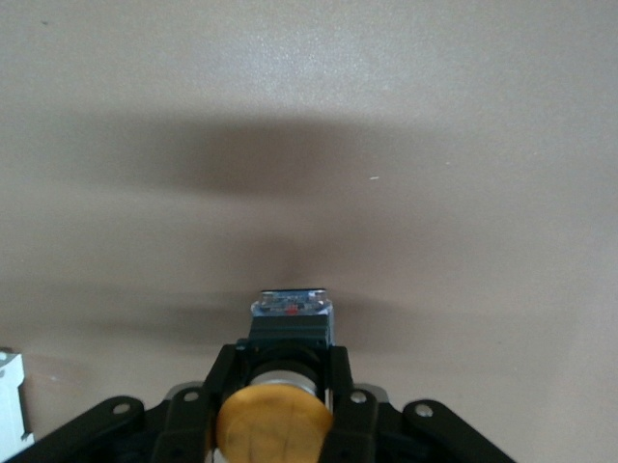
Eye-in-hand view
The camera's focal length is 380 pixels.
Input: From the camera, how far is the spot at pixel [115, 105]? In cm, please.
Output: The camera is 15.7 cm from the spot at pixel [115, 105].
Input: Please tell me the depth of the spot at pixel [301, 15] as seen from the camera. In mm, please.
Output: The depth is 149 mm.
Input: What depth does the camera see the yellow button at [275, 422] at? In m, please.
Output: 0.109 m from the camera.
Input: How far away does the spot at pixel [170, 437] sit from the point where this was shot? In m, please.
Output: Its depth is about 0.092 m.
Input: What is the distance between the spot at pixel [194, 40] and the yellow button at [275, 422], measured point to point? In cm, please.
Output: Roughly 14.5 cm in a straight line.
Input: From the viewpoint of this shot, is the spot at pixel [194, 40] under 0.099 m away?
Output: nope
